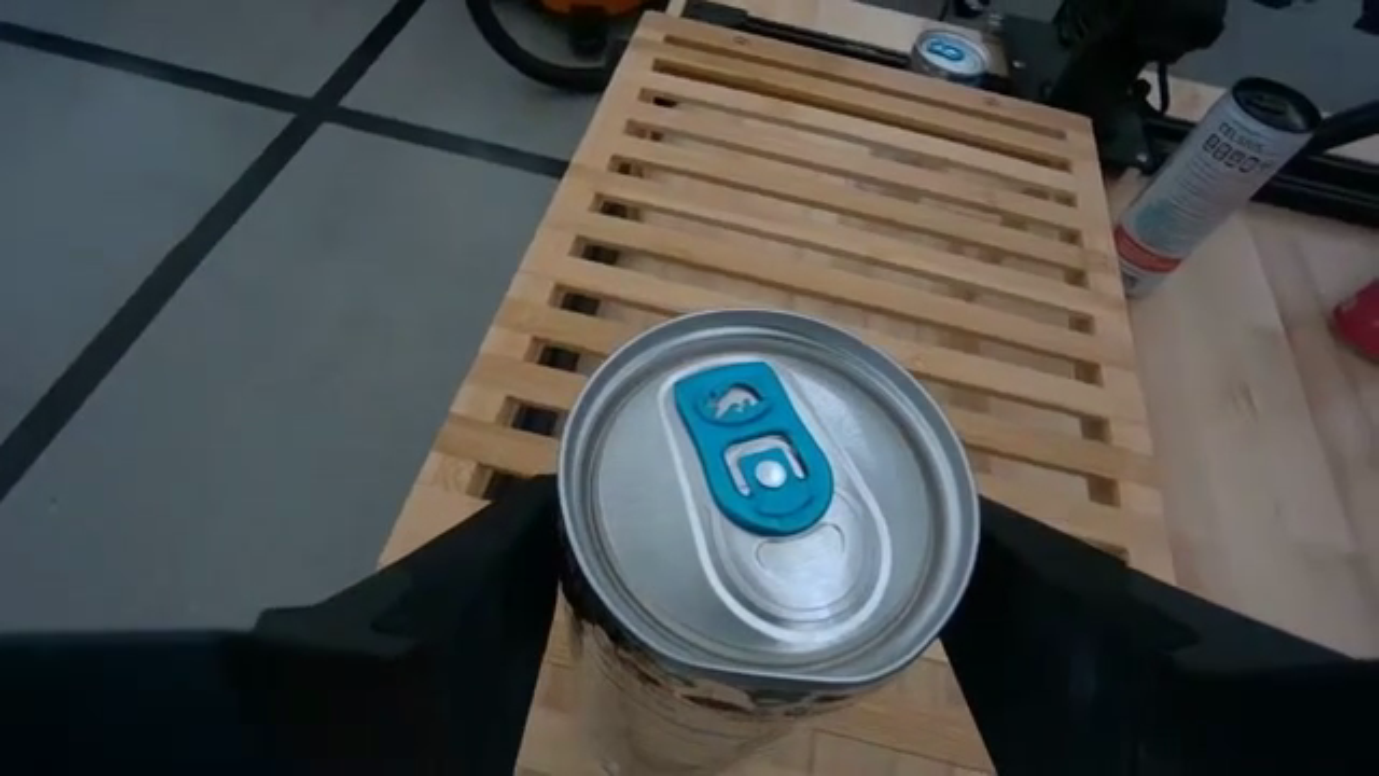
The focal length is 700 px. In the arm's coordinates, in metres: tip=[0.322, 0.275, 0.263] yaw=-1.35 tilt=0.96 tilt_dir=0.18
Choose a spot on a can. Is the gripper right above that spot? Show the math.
Can: at (768, 494)
Where the gripper would land: (758, 516)
Error right in the image ≈ -0.002 m
Error up in the image ≈ -0.008 m, after correcting for the viewing angle (in raw pixels, the point is above the landing spot)
Image right, in the arm's axes = (cos(yaw), sin(yaw)) = (cos(-1.35), sin(-1.35)) = (0.219, -0.976)
Image up, in the arm's axes = (-sin(yaw), cos(yaw)) = (0.976, 0.219)
Move = error right × image right + error up × image up = -0.002 × (0.219, -0.976) + (-0.008) × (0.976, 0.219) = (-0.008, 0.000) m
Goal = tip + move = (0.322, 0.275) + (-0.008, 0.000) = (0.314, 0.275) m
Length of the move = √((-0.008)² + 0.000²) = 0.008 m
Lined up (within 0.02 m)? 0.008 < 0.02, so yes
